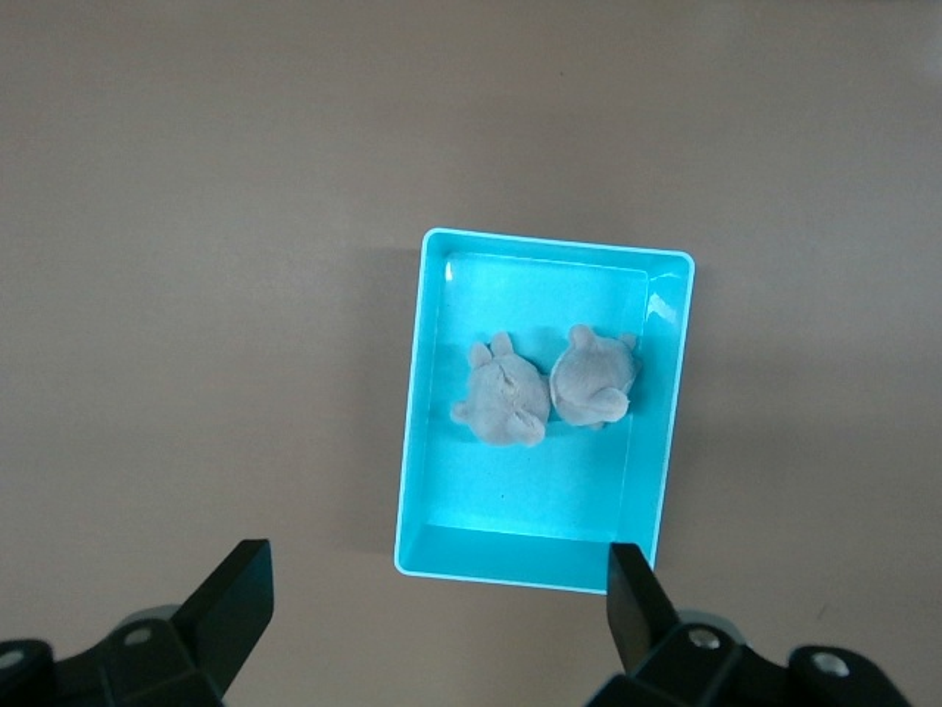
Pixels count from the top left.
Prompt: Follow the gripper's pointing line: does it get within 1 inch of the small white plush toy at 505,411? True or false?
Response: False.

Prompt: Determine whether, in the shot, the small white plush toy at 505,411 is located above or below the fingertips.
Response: Above.

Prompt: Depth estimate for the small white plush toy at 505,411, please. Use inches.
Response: 21.5 inches.

